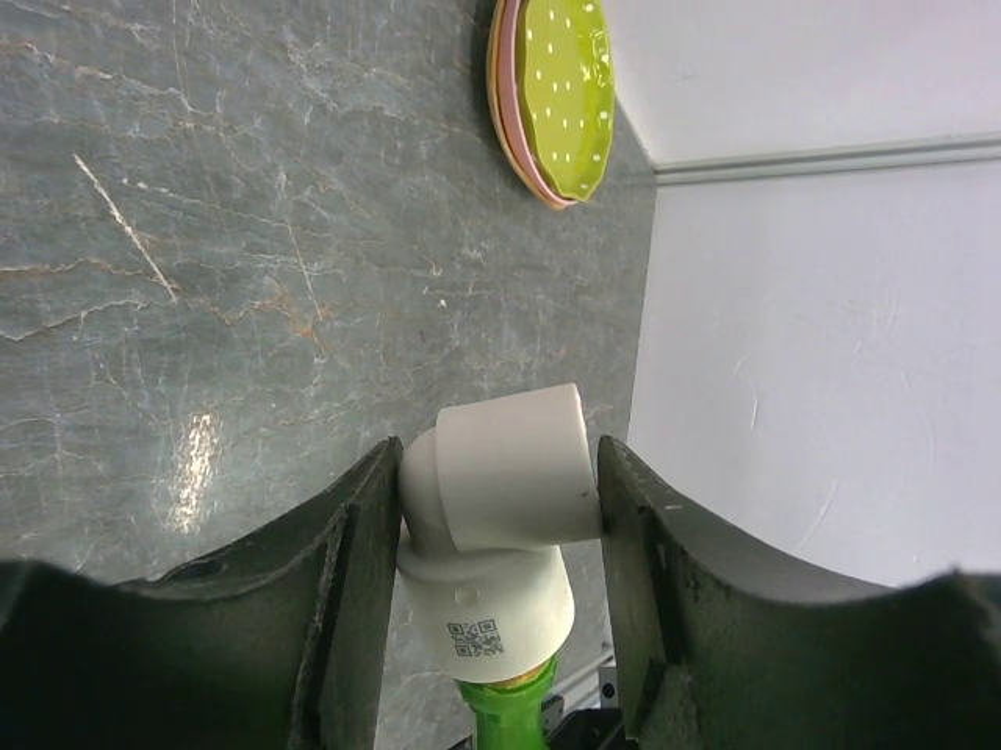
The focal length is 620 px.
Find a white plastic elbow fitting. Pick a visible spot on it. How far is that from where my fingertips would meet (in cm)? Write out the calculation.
Where the fingertips would meet: at (502, 454), depth ≈ 14.9 cm
White plastic elbow fitting: at (498, 491), depth ≈ 12.4 cm
Forward = object depth − fingertip depth = 12.4 − 14.9 = -2.5 cm
Right of the fingertips ≈ -0.1 cm
Down from the fingertips ≈ 0.4 cm
Distance = √(forward² + right² + down²) = √((-2.5)² + (-0.1)² + 0.4²) = 2.5 cm
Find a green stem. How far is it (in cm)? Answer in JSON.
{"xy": [509, 711], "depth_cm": 14.8}
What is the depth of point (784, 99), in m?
0.760
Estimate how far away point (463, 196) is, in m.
0.473
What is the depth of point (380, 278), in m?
0.394
